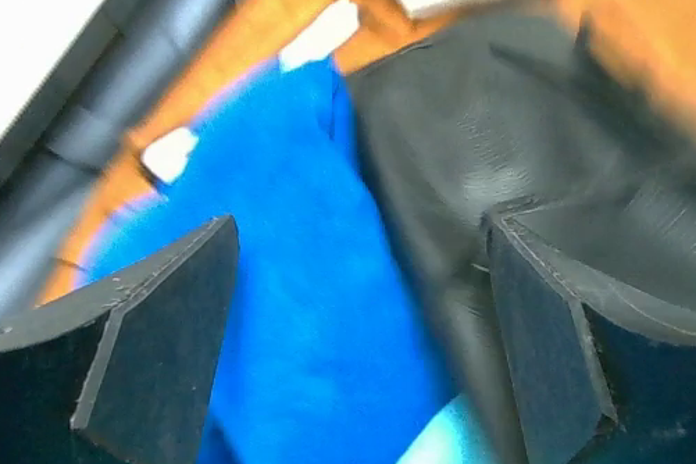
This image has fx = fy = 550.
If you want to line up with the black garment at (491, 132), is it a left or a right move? Hmm, right.
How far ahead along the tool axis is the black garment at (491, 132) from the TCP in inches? Around 2.5 inches to go.
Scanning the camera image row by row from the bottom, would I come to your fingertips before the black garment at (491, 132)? Yes.
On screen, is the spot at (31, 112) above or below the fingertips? The spot at (31, 112) appears above the fingertips in the shot.
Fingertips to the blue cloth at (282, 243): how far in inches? 1.5 inches.
